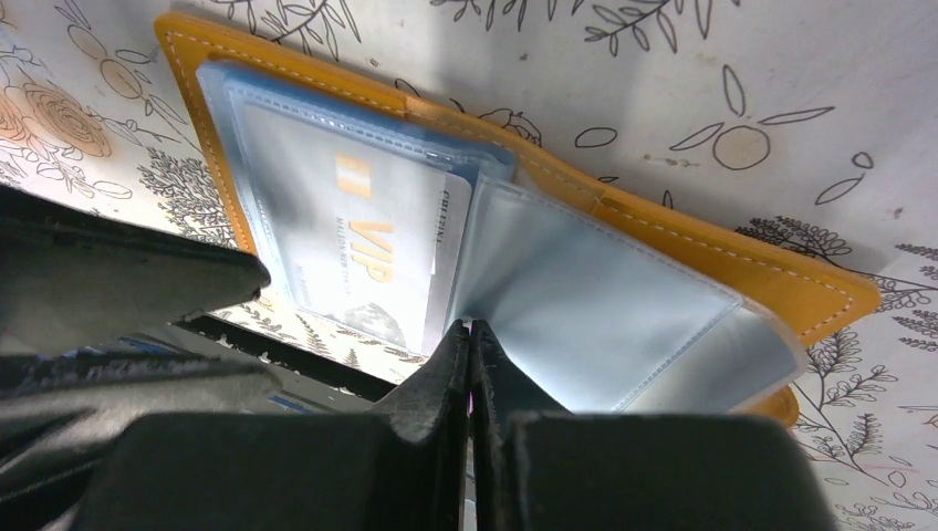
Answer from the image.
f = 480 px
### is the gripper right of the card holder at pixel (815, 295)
no

